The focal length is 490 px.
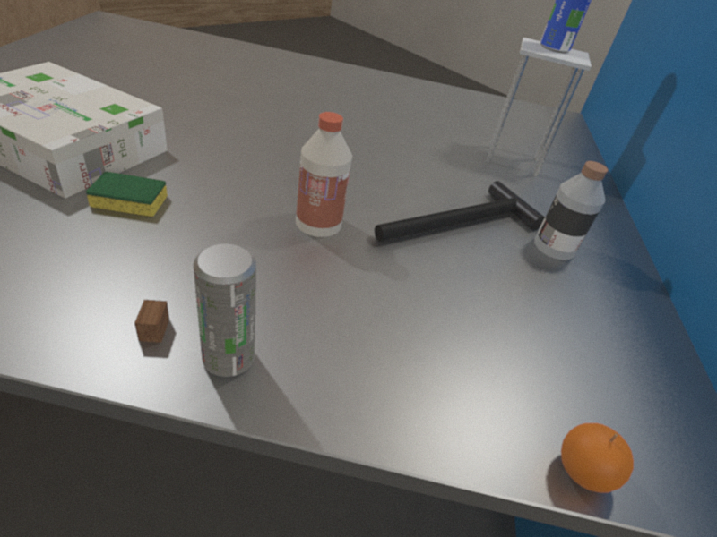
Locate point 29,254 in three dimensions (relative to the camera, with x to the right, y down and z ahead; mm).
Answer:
(-390, -16, 576)

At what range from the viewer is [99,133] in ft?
2.20

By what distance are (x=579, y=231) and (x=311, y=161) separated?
15.52 inches

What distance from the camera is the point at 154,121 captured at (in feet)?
2.46

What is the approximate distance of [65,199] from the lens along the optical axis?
2.184 ft

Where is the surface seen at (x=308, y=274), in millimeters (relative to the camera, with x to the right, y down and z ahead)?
(-64, 7, 624)

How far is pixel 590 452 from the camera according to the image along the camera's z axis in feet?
1.41

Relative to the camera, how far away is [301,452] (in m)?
0.45

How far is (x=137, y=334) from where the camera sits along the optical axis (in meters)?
0.50

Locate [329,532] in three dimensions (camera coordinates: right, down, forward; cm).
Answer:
(-6.0, 54.3, 99.8)

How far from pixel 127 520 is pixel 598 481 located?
908 mm

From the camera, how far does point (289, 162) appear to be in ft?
2.73

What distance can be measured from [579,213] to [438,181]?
258 mm

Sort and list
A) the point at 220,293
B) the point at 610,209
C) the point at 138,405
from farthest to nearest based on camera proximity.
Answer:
the point at 610,209 → the point at 138,405 → the point at 220,293

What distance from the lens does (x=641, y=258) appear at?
2.524 ft

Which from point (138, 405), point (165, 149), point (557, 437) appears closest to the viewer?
point (138, 405)

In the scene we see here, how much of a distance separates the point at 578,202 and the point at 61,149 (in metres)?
0.69

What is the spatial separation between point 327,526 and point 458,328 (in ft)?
2.13

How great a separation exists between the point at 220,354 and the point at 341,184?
0.940ft

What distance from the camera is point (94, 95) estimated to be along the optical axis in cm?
75.1

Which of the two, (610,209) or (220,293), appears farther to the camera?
(610,209)

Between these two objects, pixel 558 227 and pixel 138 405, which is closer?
pixel 138 405
